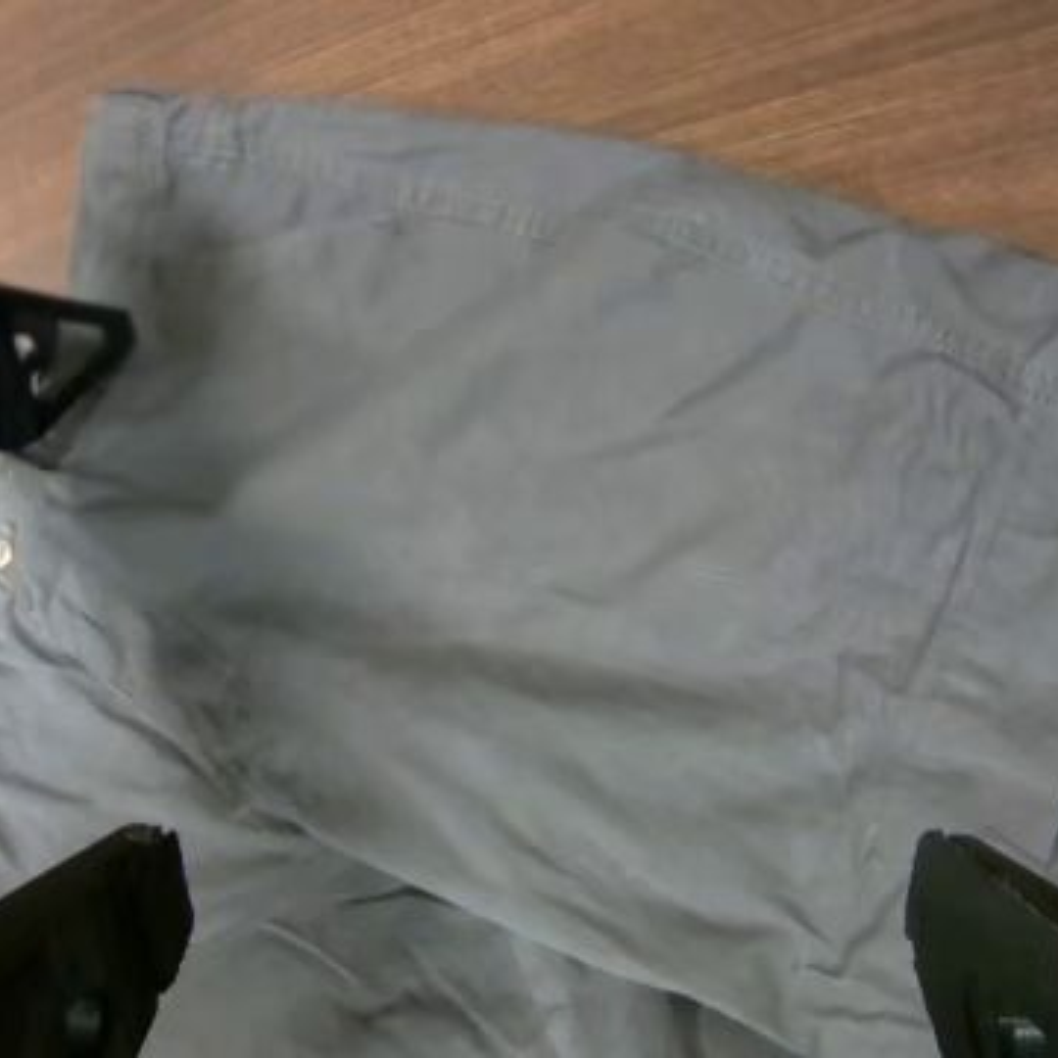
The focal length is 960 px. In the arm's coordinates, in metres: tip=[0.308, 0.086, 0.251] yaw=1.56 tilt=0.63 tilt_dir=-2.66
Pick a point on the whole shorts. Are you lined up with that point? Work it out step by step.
Whole shorts: pixel (586, 530)
Going straight down, the gripper lands at: (787, 705)
Gap right in the image ≈ -0.076 m
Gap up in the image ≈ 0.065 m
Image right, in the arm's axes = (cos(yaw), sin(yaw)) = (cos(1.56), sin(1.56)) = (0.011, 1.000)
Image up, in the arm's axes = (-sin(yaw), cos(yaw)) = (-1.000, 0.011)
Move = gap right * image right + gap up * image up = -0.076 * (0.011, 1.000) + 0.065 * (-1.000, 0.011) = (-0.066, -0.075) m
New position = tip + move = (0.308, 0.086) + (-0.066, -0.075) = (0.242, 0.011) m
Length of the move = sqrt((-0.066)^2 + (-0.075)^2) = 0.100 m
Lined up (within 0.02 m)? 0.100 >= 0.02, so no
